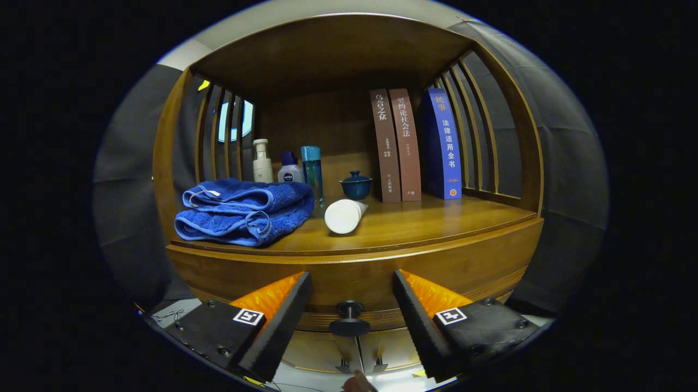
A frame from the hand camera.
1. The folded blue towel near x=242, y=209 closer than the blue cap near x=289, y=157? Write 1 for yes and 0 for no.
1
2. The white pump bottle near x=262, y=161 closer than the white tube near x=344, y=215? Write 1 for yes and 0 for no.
0
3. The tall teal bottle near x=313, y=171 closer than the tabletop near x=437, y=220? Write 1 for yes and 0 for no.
0
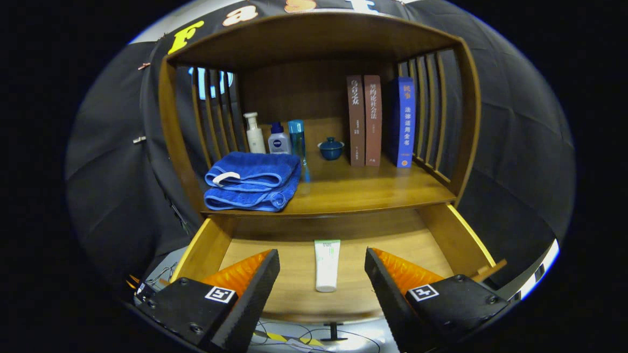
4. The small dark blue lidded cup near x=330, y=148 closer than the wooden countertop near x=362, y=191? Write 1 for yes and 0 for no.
0
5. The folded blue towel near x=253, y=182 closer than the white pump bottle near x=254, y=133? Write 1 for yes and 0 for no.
1
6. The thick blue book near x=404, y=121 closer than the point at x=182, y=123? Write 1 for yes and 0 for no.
1
